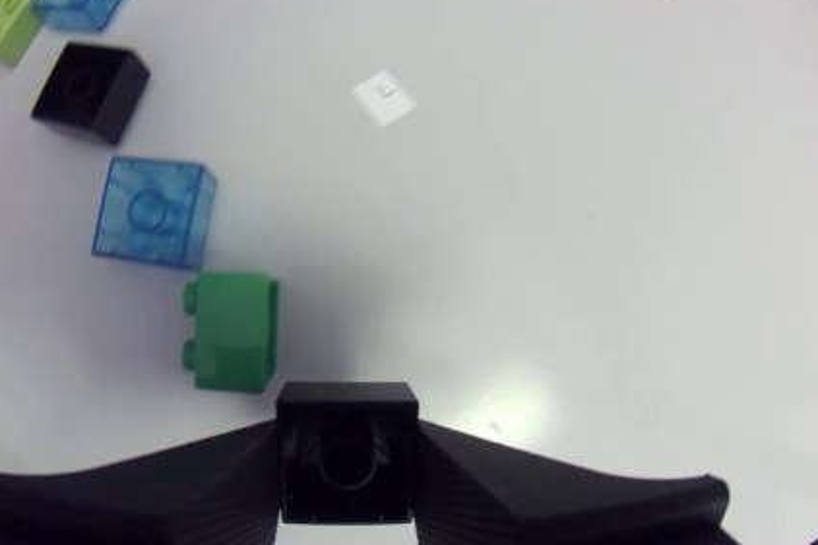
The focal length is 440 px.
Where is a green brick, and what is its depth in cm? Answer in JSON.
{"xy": [229, 297], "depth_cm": 11.0}
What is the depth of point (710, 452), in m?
0.159
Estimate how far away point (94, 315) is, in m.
0.138
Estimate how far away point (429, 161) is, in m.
0.144
